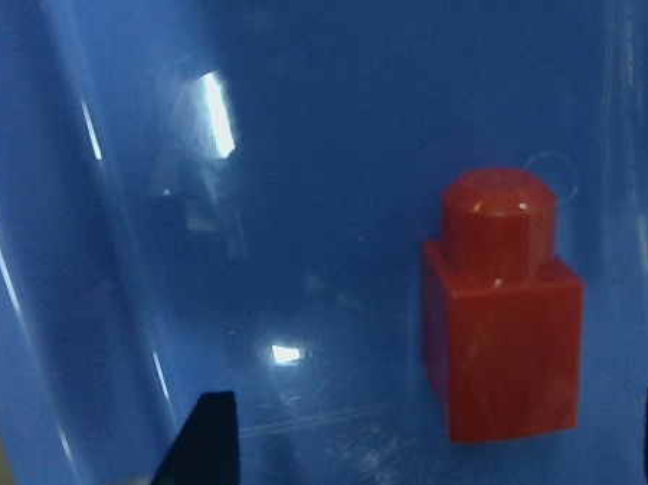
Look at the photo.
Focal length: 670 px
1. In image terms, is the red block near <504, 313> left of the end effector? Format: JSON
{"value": false}
